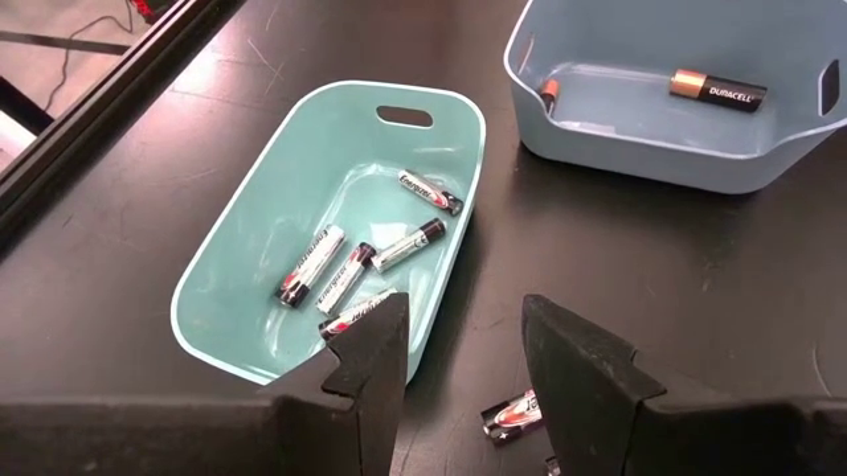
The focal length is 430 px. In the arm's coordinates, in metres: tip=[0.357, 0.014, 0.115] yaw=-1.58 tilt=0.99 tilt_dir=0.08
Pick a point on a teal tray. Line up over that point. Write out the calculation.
Teal tray: at (253, 266)
Going straight down, the gripper lands at: (483, 414)
Offset right in the image ≈ -0.106 m
Offset up in the image ≈ 0.067 m
Image right, in the arm's axes = (cos(yaw), sin(yaw)) = (cos(-1.58), sin(-1.58)) = (-0.009, -1.000)
Image up, in the arm's axes = (-sin(yaw), cos(yaw)) = (1.000, -0.009)
Move = offset right × image right + offset up × image up = -0.106 × (-0.009, -1.000) + 0.067 × (1.000, -0.009) = (0.068, 0.105) m
Goal = tip + move = (0.357, 0.014) + (0.068, 0.105) = (0.425, 0.119) m
Length of the move = √(0.068² + 0.105²) = 0.125 m
Already lined up (within 0.02 m)? 0.125 ≥ 0.02, so no
